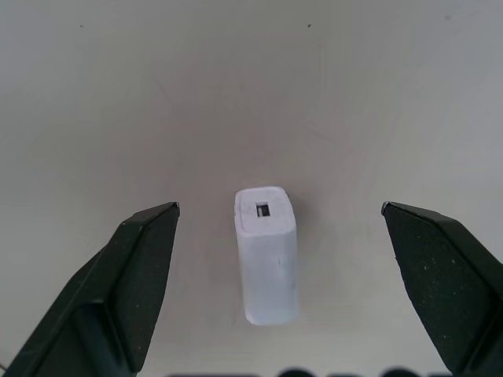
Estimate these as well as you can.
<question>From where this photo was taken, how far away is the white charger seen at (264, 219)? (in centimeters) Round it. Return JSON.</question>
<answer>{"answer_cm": 11}</answer>
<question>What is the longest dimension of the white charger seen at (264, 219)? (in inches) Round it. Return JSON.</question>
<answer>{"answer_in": 2}</answer>
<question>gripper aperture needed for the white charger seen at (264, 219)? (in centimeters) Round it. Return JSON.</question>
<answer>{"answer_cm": 2}</answer>
